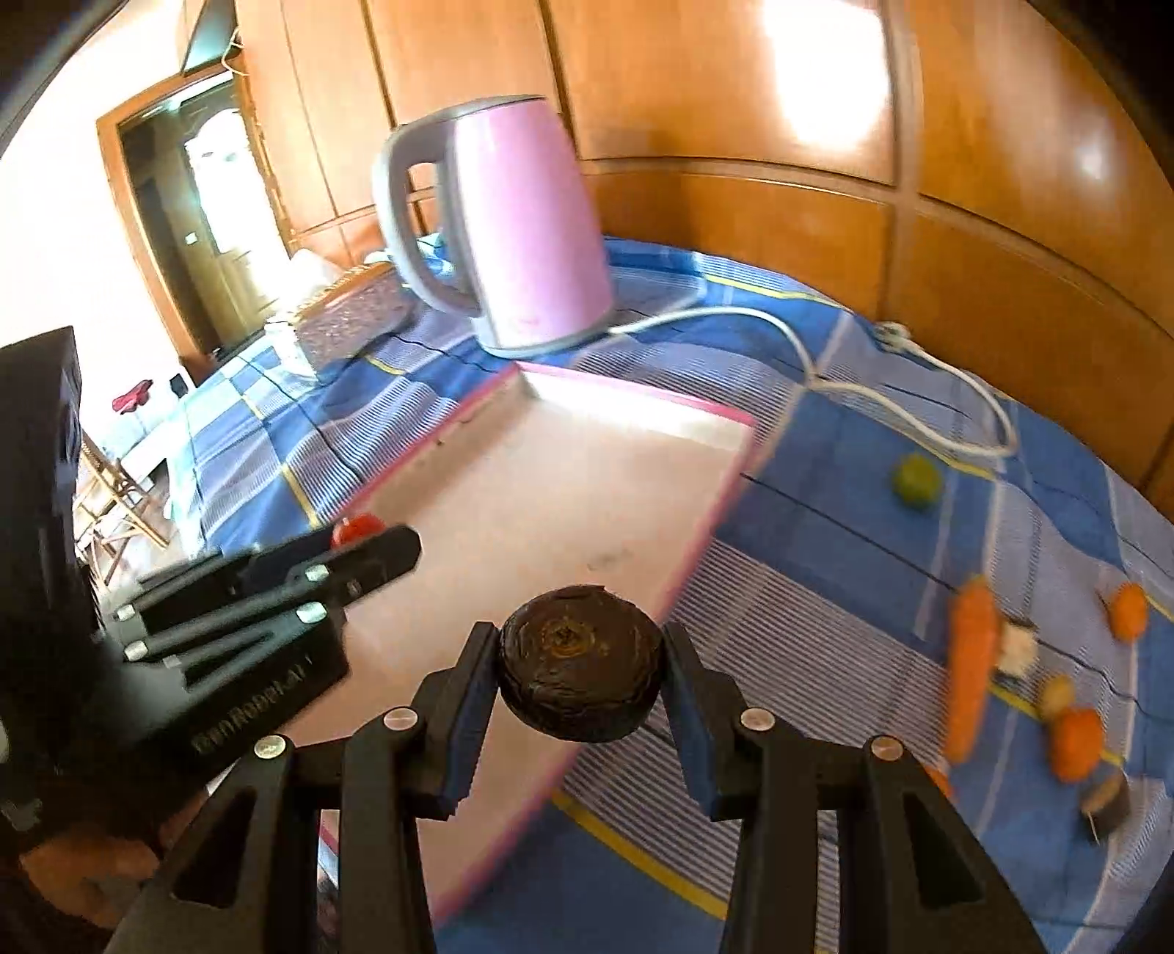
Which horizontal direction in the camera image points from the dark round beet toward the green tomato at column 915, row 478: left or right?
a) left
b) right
b
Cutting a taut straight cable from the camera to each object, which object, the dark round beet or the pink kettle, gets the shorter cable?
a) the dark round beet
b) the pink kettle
a
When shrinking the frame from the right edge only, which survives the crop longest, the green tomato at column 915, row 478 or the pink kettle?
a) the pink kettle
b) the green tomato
a
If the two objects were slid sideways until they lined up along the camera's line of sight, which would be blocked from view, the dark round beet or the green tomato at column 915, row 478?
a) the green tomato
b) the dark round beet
a
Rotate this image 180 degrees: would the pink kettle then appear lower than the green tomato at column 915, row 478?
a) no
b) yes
b
